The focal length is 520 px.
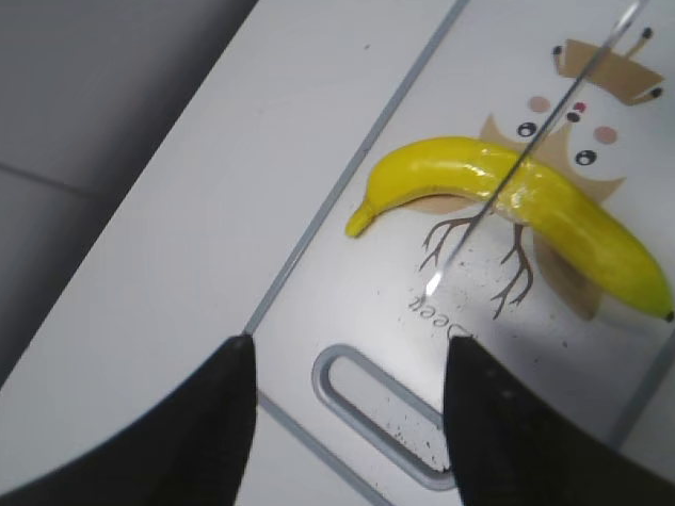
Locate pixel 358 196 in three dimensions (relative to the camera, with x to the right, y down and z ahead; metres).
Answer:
(0.015, -0.039, 0.358)

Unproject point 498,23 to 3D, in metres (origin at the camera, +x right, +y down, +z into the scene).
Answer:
(0.106, -0.151, 0.343)

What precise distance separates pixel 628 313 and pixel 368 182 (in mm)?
167

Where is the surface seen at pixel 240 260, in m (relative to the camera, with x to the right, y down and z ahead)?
(-0.072, 0.005, 0.388)

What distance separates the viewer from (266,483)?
0.358 metres

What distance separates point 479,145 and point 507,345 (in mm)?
119

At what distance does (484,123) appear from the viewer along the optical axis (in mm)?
336

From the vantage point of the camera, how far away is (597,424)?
0.956 feet

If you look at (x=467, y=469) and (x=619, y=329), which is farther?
(x=619, y=329)

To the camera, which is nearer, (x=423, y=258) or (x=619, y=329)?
(x=619, y=329)

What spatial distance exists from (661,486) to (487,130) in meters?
0.295

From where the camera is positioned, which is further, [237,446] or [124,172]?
[124,172]

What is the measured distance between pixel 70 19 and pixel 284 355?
275 millimetres

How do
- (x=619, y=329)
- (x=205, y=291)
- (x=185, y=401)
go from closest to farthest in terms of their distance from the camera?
(x=185, y=401)
(x=619, y=329)
(x=205, y=291)

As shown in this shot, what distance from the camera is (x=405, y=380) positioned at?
1.081 feet

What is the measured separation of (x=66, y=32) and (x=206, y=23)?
11.2cm

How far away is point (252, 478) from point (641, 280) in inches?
10.62

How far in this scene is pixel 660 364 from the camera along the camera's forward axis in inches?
11.27

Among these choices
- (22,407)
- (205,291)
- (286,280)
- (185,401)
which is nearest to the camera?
(185,401)

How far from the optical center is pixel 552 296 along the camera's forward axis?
0.307 metres

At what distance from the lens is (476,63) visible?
344mm

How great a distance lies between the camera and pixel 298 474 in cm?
35.1

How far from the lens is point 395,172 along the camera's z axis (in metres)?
0.321
